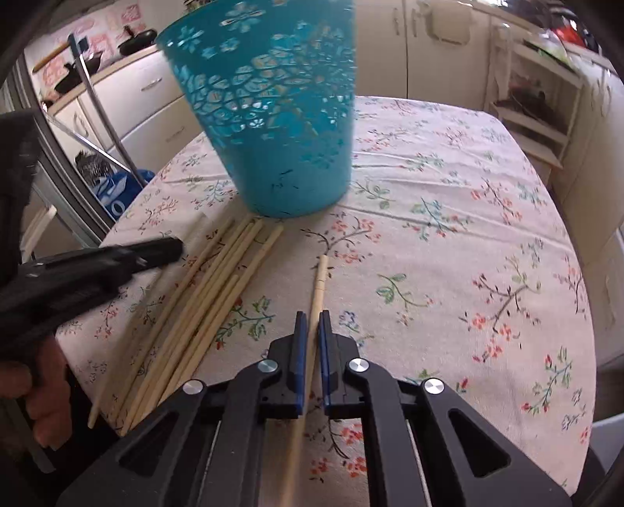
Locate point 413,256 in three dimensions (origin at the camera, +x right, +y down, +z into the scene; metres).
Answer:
(0.065, -0.003, 0.148)

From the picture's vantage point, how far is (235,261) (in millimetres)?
165

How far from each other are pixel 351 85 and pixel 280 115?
0.056 m

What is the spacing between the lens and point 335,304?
138mm

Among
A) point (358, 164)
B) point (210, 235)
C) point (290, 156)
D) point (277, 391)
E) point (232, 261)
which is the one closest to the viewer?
point (277, 391)

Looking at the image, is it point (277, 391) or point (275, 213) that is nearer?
point (277, 391)

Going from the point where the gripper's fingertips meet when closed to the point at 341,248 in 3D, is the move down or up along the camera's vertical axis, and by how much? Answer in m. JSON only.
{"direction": "up", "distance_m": 0.045}

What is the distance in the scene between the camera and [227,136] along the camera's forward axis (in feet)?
0.413

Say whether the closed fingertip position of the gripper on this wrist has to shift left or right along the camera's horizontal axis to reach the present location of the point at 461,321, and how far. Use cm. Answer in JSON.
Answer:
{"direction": "right", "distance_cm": 8.4}

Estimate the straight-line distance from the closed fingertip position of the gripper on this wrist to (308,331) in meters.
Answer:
0.005

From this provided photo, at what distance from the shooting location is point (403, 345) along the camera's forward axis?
0.116 m

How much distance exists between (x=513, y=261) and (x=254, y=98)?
0.196 metres

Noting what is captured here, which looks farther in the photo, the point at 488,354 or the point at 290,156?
the point at 290,156

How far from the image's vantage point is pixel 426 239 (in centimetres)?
15.4

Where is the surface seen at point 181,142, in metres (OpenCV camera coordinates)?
(-0.745, -0.673, 1.086)

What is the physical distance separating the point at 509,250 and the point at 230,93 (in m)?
0.208

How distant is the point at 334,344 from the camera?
0.094 m

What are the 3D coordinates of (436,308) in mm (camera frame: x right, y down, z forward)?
(71, 27, 124)

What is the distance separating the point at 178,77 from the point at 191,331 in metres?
0.162

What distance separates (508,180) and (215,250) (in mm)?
288

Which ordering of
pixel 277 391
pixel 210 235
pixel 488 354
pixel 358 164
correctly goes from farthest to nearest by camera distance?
pixel 358 164
pixel 210 235
pixel 488 354
pixel 277 391

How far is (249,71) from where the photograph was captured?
0.288 ft

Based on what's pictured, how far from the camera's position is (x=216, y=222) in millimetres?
198

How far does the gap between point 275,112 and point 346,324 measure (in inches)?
4.85

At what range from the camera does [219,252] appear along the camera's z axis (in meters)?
0.178

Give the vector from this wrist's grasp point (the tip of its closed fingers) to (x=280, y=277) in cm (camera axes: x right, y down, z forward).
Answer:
(-2.3, -2.6, 2.5)

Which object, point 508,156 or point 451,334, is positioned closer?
point 451,334
